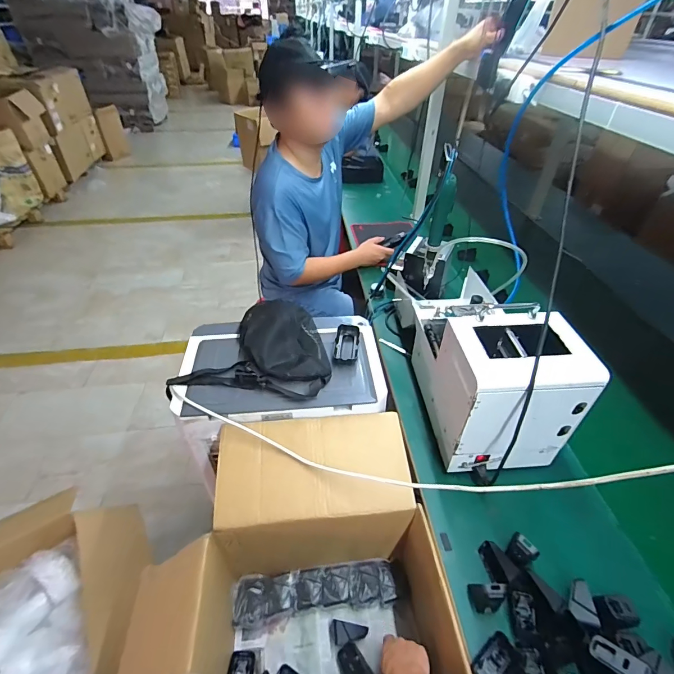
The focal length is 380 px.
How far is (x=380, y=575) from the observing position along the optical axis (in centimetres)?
78.9

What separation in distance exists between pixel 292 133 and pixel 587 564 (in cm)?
136.1

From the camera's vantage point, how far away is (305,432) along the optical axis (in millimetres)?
748

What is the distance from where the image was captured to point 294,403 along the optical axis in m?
0.754

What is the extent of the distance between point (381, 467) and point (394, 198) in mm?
1591

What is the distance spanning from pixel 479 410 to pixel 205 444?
0.552m

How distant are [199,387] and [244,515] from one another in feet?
0.900

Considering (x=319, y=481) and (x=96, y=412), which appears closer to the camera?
(x=319, y=481)

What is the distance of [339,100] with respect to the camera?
3.601ft

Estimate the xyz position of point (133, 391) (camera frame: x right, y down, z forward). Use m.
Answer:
(-1.175, 0.313, 2.181)

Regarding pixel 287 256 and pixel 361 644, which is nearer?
pixel 361 644

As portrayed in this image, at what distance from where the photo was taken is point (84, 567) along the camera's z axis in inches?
37.44

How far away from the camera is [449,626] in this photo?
0.559 metres

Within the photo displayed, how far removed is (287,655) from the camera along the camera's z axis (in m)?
0.723

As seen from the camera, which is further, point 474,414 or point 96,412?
point 96,412

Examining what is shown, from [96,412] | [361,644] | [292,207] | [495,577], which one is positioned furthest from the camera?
[96,412]

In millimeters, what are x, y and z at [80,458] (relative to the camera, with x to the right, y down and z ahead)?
(-1233, 582, 1817)

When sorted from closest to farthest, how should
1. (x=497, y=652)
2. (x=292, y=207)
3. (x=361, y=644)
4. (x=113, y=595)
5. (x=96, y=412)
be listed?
(x=497, y=652)
(x=361, y=644)
(x=113, y=595)
(x=292, y=207)
(x=96, y=412)

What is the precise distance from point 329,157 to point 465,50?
50.4 centimetres

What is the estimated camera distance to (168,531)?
137.8cm

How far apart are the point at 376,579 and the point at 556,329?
0.613 metres

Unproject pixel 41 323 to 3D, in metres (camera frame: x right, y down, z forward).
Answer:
(-1.831, -0.085, 2.340)

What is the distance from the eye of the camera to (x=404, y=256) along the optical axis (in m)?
1.249
